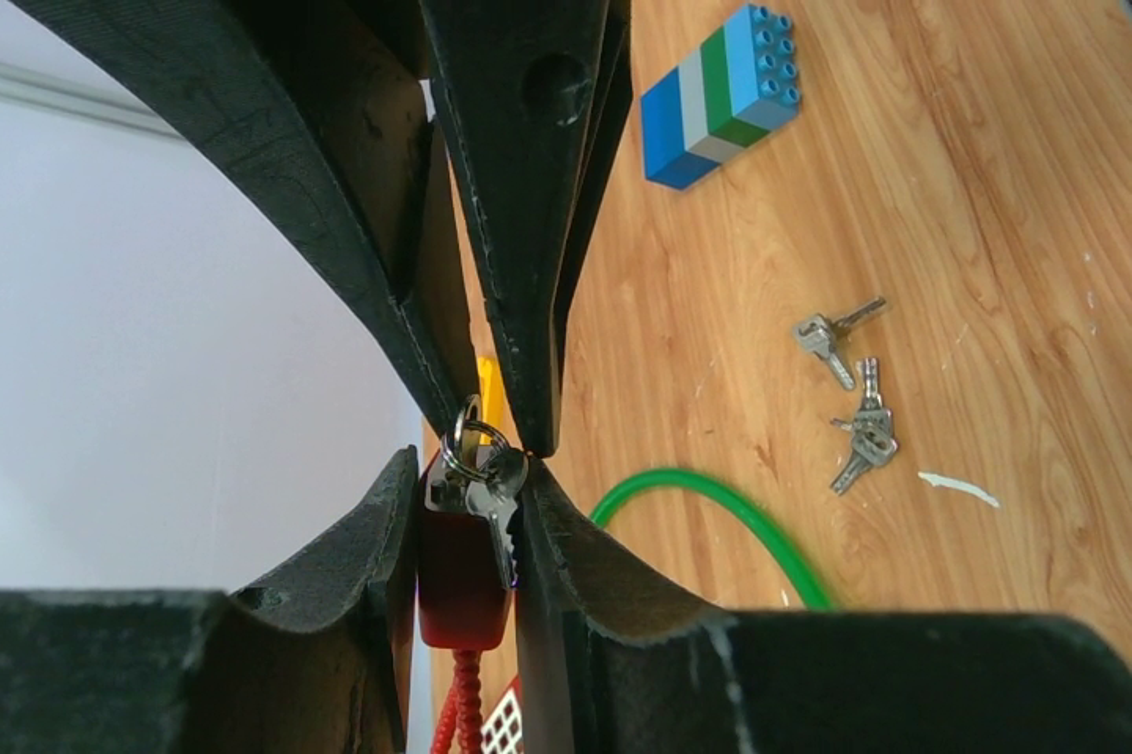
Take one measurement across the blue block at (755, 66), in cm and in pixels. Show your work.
Real size ≈ 3.4 cm
Edges: (728, 70), (792, 62)
Apparent size = √((792 - 728)² + (70 - 62)²) = 64 px
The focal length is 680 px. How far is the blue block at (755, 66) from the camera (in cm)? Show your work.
Distance = focal length · real size / apparent size = 680 · 3.4 / 64 = 36.1 cm
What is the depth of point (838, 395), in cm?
33.8
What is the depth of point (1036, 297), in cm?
26.6
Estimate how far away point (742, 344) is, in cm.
39.8
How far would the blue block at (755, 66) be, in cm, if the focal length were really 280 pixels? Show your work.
Distance = focal length · real size / apparent size = 280 · 3.4 / 64 = 14.9 cm
